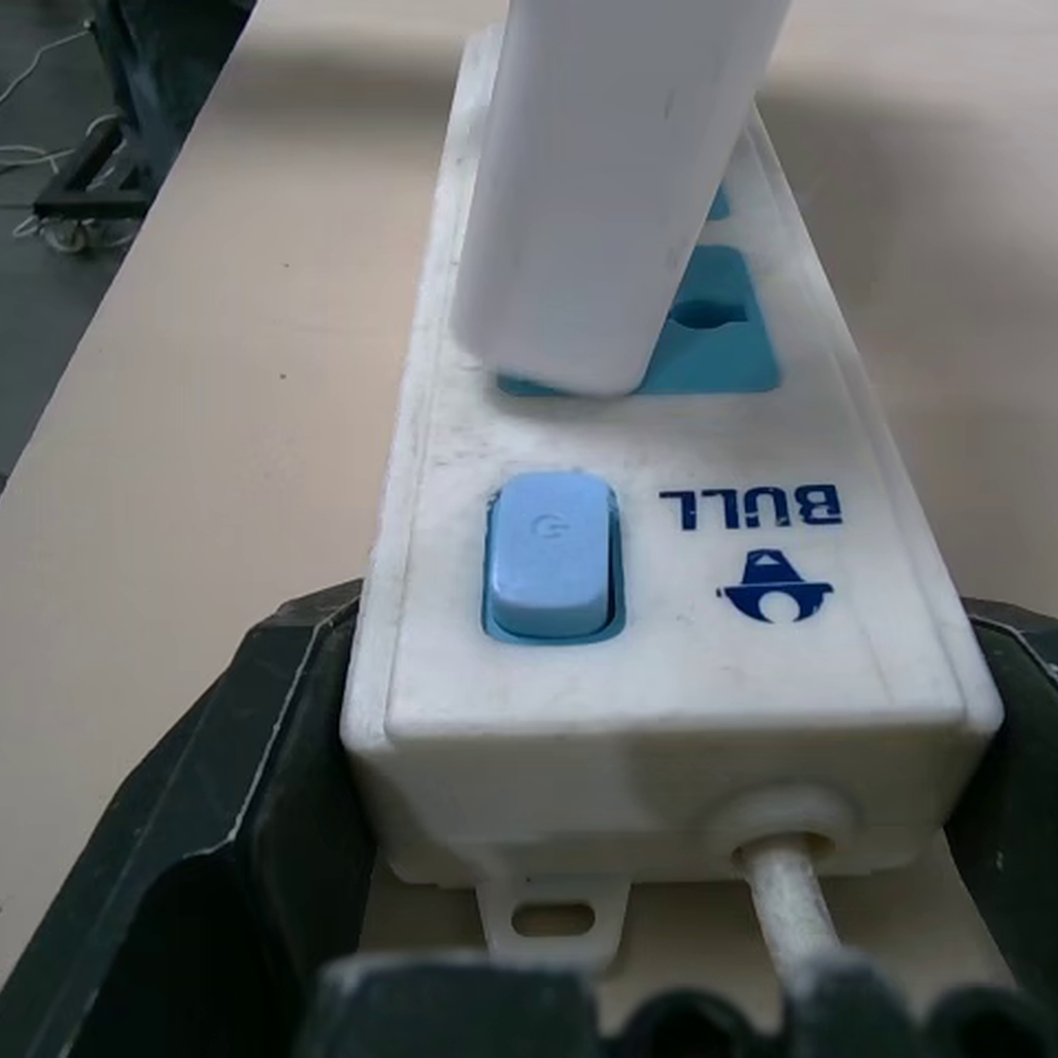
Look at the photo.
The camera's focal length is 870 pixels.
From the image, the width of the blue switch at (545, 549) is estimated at 11 mm.
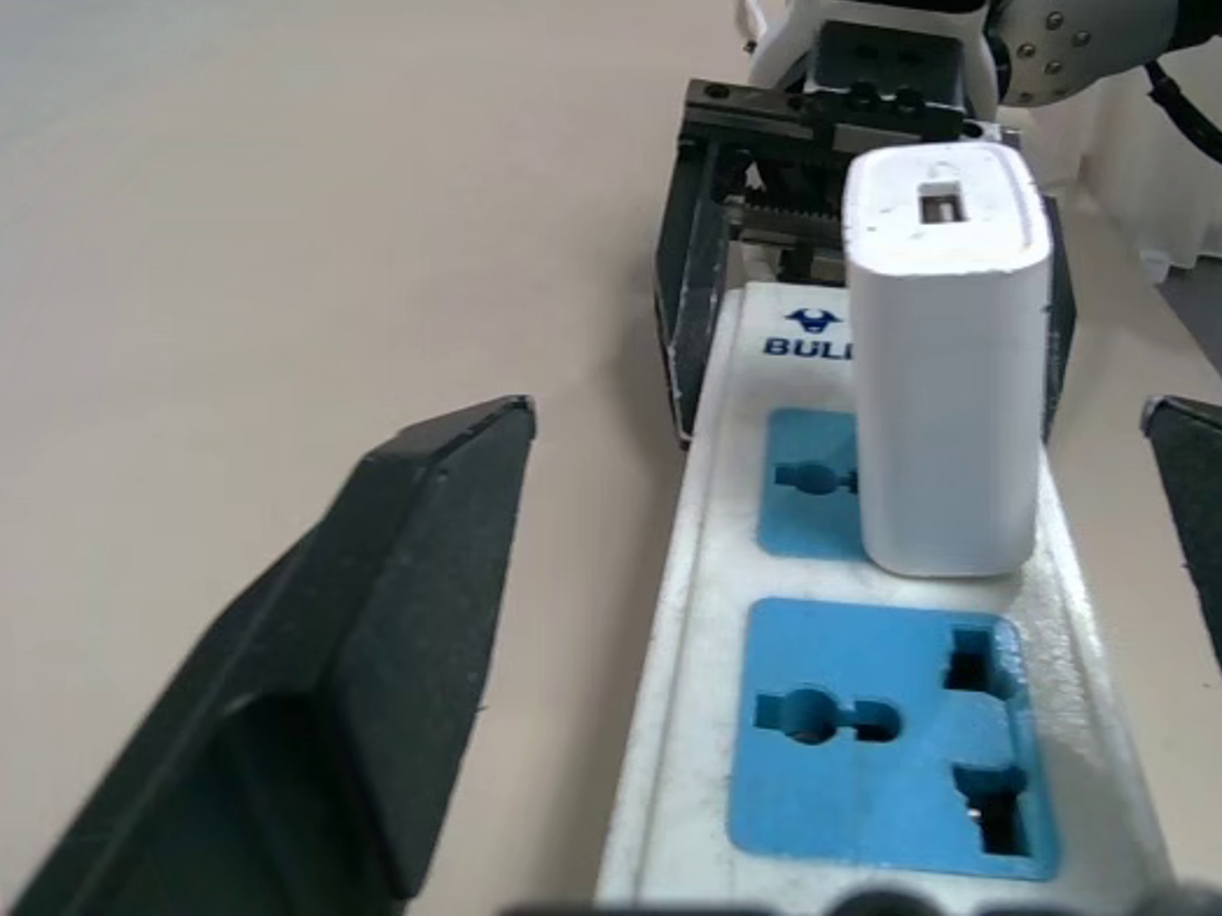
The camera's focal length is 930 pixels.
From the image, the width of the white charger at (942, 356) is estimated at 21 mm.
